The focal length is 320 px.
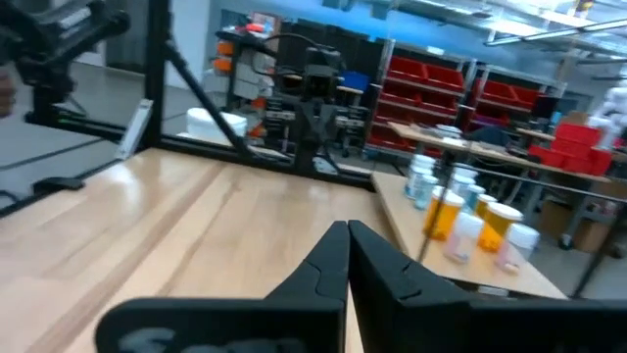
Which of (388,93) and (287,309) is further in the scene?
(388,93)

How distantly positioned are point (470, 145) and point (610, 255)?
74.11 inches

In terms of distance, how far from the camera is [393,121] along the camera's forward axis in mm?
4556

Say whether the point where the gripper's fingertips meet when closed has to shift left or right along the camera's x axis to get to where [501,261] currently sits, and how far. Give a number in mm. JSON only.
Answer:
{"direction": "right", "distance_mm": 245}

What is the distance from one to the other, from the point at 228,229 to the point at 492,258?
0.385 meters

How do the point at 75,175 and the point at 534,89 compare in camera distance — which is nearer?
the point at 75,175

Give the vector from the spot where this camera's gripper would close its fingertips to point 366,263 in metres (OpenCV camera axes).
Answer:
(0.002, 0.002, -0.033)

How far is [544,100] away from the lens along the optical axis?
4.384 m

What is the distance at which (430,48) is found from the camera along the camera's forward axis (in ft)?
14.842

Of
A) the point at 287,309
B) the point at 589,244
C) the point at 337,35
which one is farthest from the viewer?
the point at 337,35

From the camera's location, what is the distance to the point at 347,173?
796mm

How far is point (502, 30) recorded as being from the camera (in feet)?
14.587

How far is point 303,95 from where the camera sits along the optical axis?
55.7 centimetres

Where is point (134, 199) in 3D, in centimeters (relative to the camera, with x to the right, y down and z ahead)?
(-27.8, 3.3, 48.6)

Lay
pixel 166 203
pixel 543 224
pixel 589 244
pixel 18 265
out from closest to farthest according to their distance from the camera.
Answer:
pixel 18 265 < pixel 166 203 < pixel 589 244 < pixel 543 224

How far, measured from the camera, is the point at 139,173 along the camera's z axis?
58.4 centimetres

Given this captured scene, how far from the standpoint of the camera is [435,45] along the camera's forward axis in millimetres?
4516

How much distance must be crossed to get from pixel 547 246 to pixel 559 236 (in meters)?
0.309

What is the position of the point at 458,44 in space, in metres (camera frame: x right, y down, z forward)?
(2.051, -1.913, 4.515)

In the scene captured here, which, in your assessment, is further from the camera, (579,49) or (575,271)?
(579,49)

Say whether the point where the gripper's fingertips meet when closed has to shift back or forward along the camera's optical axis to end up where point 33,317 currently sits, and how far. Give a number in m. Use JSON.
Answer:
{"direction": "forward", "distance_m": 0.154}

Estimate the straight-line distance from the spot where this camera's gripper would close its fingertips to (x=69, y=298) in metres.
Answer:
0.311

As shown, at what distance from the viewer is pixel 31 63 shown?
2.143ft

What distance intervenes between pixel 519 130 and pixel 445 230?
3795 millimetres

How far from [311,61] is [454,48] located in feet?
15.507

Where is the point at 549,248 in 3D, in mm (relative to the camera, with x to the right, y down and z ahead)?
(2204, 662, 2954)

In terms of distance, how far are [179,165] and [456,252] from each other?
1.792ft
